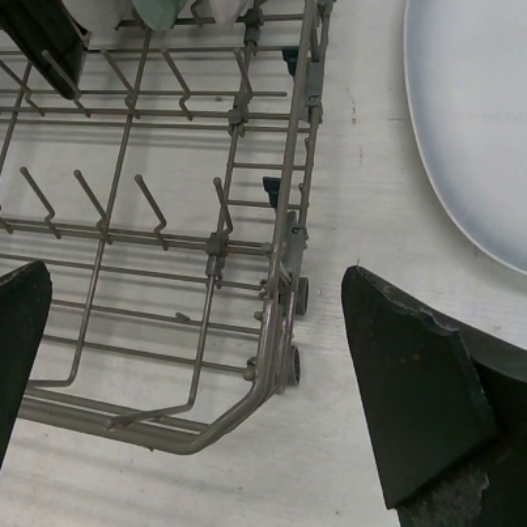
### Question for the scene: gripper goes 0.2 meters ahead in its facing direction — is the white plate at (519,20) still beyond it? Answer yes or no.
yes

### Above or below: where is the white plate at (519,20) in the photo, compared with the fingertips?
above

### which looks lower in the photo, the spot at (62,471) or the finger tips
the spot at (62,471)

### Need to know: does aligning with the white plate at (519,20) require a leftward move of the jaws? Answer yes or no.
no

